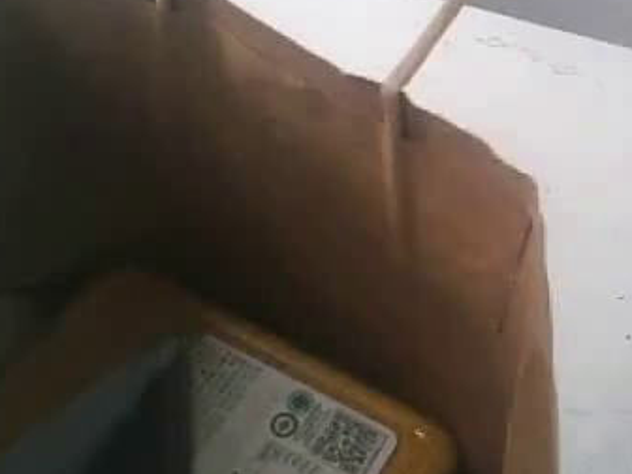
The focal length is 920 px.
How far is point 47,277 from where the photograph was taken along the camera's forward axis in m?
0.351

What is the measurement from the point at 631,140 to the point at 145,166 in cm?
32.0

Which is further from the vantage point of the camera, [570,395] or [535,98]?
[535,98]

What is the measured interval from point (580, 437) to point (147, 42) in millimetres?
274

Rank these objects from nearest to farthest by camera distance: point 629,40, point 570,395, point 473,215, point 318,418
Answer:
1. point 473,215
2. point 318,418
3. point 570,395
4. point 629,40

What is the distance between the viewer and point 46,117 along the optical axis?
1.049 feet

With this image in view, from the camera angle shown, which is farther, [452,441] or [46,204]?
[46,204]

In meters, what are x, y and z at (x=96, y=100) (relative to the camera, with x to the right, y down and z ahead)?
(-0.072, -0.045, 0.316)

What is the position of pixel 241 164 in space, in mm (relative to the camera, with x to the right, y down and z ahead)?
(-24, -23, 302)

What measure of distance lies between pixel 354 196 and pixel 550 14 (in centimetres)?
46.3

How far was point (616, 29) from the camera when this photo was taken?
2.186 ft

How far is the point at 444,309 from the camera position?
27.0 centimetres

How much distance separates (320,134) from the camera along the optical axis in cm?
26.3

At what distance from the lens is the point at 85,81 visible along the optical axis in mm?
311

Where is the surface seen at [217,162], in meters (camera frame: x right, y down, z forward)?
(-0.032, -0.025, 0.310)

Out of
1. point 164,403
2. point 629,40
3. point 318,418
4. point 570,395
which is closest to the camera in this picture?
point 164,403

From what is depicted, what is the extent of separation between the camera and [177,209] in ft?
1.142

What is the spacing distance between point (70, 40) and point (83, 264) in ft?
0.301

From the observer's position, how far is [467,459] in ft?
0.985

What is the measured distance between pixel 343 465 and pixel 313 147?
3.79 inches

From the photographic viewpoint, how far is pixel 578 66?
57.1 cm

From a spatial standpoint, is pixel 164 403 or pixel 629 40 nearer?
pixel 164 403
